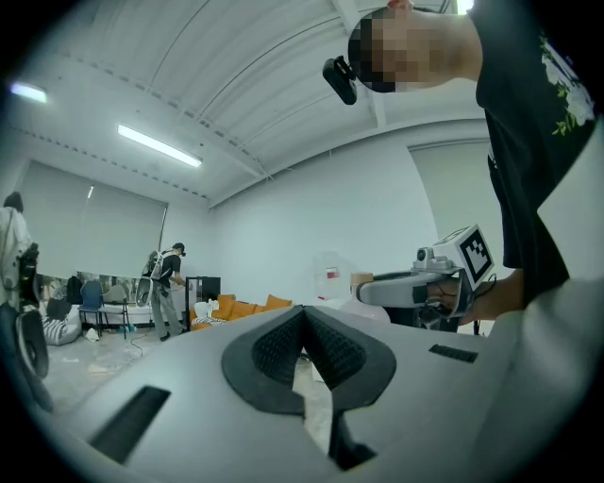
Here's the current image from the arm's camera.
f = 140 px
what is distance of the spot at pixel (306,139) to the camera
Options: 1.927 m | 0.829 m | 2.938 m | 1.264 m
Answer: 1.927 m
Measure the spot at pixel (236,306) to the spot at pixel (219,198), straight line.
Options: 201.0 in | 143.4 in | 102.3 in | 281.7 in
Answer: 102.3 in
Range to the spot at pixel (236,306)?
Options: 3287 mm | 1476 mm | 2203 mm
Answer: 2203 mm
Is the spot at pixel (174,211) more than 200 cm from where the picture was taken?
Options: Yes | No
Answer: Yes
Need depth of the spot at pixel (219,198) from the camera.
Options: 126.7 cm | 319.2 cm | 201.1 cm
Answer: 319.2 cm
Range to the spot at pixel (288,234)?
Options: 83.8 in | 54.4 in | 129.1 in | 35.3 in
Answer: 83.8 in
